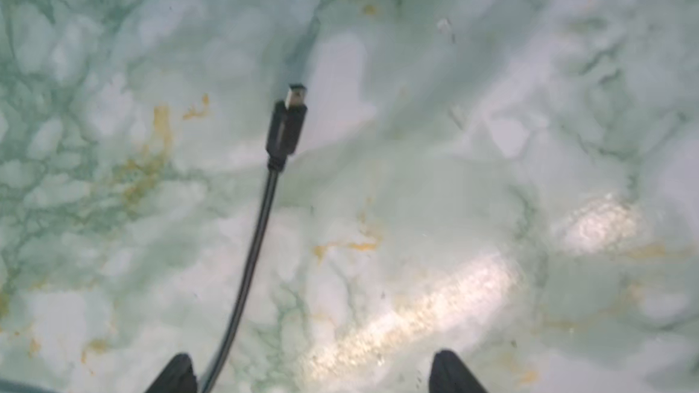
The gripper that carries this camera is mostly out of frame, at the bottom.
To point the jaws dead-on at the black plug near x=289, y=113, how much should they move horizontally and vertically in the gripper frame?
left by 0.2 in, up by 1.3 in

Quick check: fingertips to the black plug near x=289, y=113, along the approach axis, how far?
2.8 in

